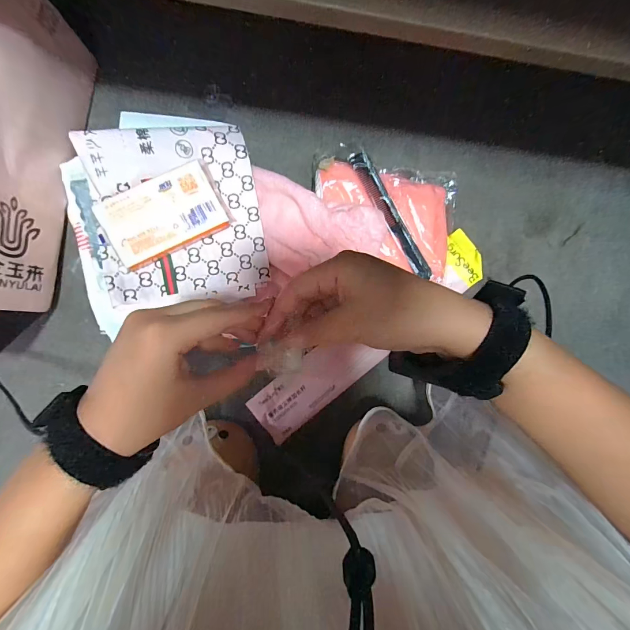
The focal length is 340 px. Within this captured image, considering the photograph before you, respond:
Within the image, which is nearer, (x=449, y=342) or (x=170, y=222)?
(x=449, y=342)

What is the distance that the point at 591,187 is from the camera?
1.604ft

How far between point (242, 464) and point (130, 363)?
29.2 cm

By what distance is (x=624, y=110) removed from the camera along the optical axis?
44.8cm

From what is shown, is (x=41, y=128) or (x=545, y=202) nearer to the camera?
(x=41, y=128)

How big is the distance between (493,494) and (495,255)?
1.080 ft

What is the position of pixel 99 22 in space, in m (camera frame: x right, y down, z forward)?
(-0.245, -0.333, 0.390)

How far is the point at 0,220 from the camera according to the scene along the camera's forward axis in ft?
1.156

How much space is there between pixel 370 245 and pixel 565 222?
322 millimetres

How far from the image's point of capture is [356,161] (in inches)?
16.04

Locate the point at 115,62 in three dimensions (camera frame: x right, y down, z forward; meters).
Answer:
(-0.241, -0.305, 0.413)

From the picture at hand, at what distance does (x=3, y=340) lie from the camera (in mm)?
379

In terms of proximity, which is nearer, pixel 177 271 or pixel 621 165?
pixel 177 271

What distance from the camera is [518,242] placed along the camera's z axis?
486 mm

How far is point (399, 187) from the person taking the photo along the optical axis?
42.6 cm

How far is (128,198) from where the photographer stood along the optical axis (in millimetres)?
336

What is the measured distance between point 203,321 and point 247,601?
0.186 metres

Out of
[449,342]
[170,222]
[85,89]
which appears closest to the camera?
[449,342]

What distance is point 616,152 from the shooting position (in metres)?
0.475

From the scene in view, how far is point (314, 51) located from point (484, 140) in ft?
0.835

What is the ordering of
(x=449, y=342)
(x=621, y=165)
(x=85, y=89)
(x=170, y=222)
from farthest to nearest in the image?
(x=621, y=165) → (x=85, y=89) → (x=170, y=222) → (x=449, y=342)

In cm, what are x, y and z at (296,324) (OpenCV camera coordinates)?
(-1.3, 0.7, 23.9)

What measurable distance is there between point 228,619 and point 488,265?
478 millimetres
